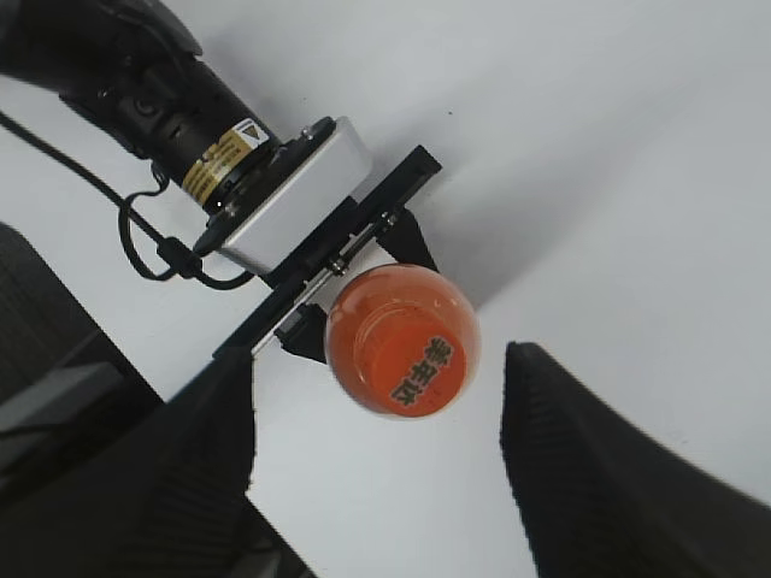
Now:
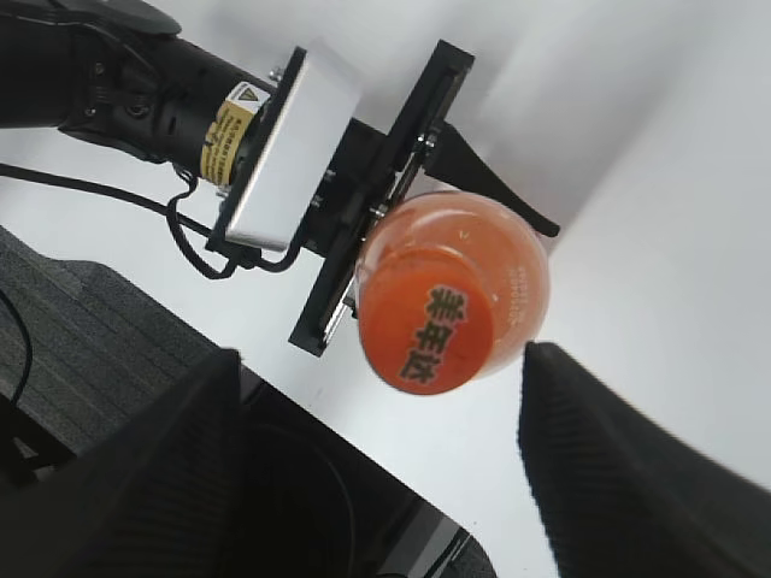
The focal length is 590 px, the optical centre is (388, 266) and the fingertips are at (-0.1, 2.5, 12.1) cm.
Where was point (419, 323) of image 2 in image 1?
[417, 359]
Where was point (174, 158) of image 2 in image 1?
[159, 159]
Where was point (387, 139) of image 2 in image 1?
[357, 209]
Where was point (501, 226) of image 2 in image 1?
[460, 304]
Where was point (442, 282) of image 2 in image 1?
[440, 334]
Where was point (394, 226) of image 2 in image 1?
[374, 284]
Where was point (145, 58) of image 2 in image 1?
[179, 70]
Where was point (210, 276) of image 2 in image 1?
[146, 276]
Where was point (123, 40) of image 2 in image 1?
[171, 51]
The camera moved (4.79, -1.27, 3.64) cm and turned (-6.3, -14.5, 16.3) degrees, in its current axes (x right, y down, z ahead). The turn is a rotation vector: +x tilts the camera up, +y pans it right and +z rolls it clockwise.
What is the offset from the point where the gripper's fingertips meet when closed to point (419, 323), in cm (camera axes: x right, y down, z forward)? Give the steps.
In image 1: (417, 359)
Lens distortion: small
With the camera's turn undone = (417, 359) rotated by (6.3, 14.5, -16.3) degrees = (586, 263)
Disparity in x = 586 - 419 = 167 px
Pixels from centre = 586 - 388 = 198 px
Depth = (focal length * move right - pixels from centre * move ahead) / disparity = (590 * 4.79 - 198 * 3.64) / 167 = (2826.1 - 720.72) / 167 = 2105.38 / 167 = 12.6 cm
Right of the camera = (x - centre x) * depth / focal length = (419 - 388) * 12.6 / 590 = 0.7 cm
Down from the camera = (y - centre y) * depth / focal length = (323 - 266) * 12.6 / 590 = 1.2 cm
From the fingertips = (right, down, depth) - fingertips = (0.7, 1.2, 12.6) - (-0.1, 2.5, 12.1) = (0.8, -1.3, 0.5) cm
Between the fingers? maybe
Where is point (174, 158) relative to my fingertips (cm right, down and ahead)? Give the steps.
In image 1: (159, 159)
Lens distortion: small
With the camera's turn undone = (159, 159) rotated by (6.3, 14.5, -16.3) degrees = (286, 146)
Disparity in x = 286 - 174 = 112 px
Pixels from centre = 286 - 388 = -102 px
Depth = (focal length * move right - pixels from centre * move ahead) / disparity = (590 * 4.79 - (-102) * 3.64) / 112 = (2826.1 - (-371.28)) / 112 = 3197.38 / 112 = 28.5 cm
Right of the camera = (x - centre x) * depth / focal length = (174 - 388) * 28.5 / 590 = -10.3 cm
Down from the camera = (y - centre y) * depth / focal length = (158 - 266) * 28.5 / 590 = -5.2 cm
From the fingertips = (right, down, depth) - fingertips = (-10.3, -5.2, 28.5) - (-0.1, 2.5, 12.1) = (-10.2, -7.7, 16.4) cm
Between the fingers? no
